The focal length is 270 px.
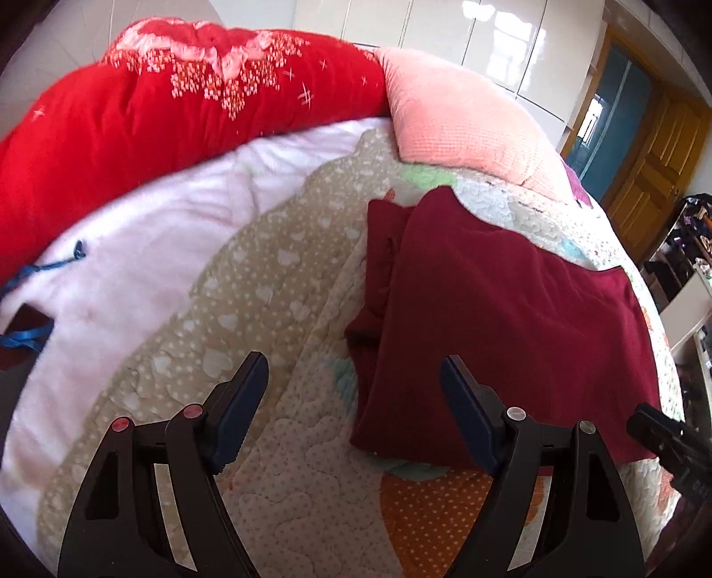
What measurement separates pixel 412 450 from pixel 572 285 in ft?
0.743

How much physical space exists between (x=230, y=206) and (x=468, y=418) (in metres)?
0.247

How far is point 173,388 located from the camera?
0.117 metres

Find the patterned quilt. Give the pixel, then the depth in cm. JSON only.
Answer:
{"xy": [285, 311], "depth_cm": 16.6}

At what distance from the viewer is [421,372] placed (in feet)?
0.422

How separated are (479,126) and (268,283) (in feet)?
1.204

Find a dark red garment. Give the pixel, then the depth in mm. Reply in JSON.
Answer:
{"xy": [498, 320], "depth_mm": 153}

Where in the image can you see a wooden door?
(653, 169)

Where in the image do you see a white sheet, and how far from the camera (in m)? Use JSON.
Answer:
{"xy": [147, 240], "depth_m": 0.190}

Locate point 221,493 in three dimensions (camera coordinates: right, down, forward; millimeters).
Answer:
(-60, 93, 90)

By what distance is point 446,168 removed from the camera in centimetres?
35.6

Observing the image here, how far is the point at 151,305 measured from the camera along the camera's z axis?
0.155 meters

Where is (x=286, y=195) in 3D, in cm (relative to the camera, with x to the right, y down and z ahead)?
(-6.4, -9.3, 25.2)

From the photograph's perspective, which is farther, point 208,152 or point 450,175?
point 450,175

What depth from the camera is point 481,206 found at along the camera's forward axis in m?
0.311

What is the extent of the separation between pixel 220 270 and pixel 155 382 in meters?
0.085

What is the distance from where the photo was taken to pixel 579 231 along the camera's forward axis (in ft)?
1.186

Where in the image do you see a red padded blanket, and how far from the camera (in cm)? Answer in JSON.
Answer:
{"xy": [168, 111], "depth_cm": 17.7}

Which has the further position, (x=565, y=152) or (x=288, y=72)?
(x=565, y=152)

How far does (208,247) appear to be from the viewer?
7.69 inches

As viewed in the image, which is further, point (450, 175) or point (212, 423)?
point (450, 175)

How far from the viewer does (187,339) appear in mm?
136

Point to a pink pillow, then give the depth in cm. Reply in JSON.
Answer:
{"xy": [462, 115], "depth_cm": 31.4}
